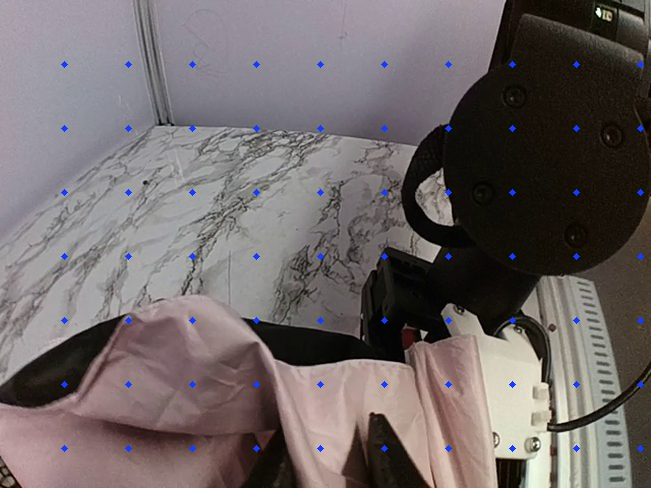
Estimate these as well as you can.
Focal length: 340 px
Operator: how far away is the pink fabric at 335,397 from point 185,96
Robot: Straight line: 80 centimeters.
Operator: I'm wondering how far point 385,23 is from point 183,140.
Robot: About 43 centimeters.
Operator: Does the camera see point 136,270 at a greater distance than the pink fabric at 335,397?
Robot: yes
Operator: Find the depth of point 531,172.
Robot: The camera is 7 centimeters from point 531,172.
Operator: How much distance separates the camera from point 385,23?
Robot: I'd say 50 centimeters.
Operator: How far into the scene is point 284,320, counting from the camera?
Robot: That's 30 centimeters.
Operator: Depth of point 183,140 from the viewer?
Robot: Estimated at 60 centimeters.
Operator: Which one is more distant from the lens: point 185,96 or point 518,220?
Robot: I'd go with point 185,96.
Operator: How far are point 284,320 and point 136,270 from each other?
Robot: About 19 centimeters, straight-line.
